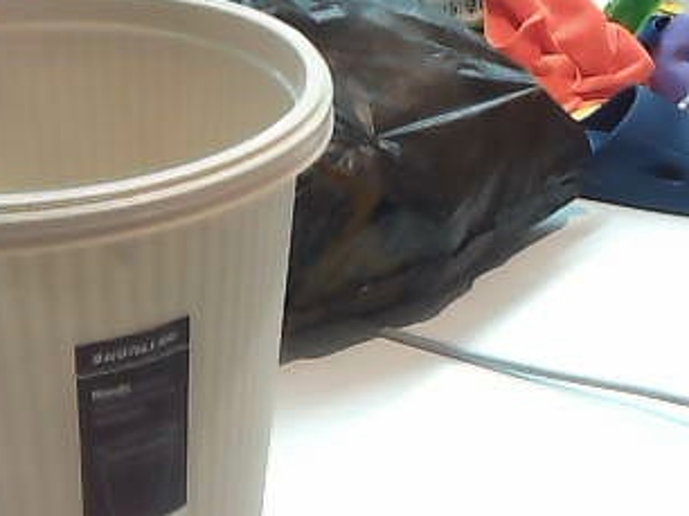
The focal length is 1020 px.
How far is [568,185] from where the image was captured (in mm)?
816

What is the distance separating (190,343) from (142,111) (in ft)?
0.607

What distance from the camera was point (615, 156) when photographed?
880mm

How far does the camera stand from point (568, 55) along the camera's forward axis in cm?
103.8

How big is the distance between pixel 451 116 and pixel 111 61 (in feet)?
0.897

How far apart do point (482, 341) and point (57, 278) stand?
1.397 feet

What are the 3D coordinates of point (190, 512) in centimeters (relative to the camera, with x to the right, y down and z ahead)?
(-6.5, 10.6, 43.3)

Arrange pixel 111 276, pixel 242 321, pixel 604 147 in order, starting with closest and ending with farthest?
1. pixel 111 276
2. pixel 242 321
3. pixel 604 147

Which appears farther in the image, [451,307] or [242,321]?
[451,307]

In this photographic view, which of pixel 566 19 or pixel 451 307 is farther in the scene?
pixel 566 19

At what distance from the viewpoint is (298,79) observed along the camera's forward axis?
1.441 ft

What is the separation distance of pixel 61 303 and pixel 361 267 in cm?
33.8

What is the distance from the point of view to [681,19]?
42.51 inches

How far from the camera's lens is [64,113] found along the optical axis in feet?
1.713

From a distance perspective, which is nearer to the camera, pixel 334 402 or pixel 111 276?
pixel 111 276

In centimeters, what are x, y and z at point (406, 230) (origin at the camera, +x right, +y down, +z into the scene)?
(4.0, -1.8, 66.6)

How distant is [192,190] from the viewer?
329 mm

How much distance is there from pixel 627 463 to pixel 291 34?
0.327m

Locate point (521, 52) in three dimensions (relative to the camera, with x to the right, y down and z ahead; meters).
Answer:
(0.180, -0.209, 1.037)

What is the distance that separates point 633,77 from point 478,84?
37.7cm

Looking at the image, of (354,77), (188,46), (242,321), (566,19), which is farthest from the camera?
(566,19)

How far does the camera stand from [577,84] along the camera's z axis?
3.422 ft

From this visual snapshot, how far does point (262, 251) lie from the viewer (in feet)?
1.287
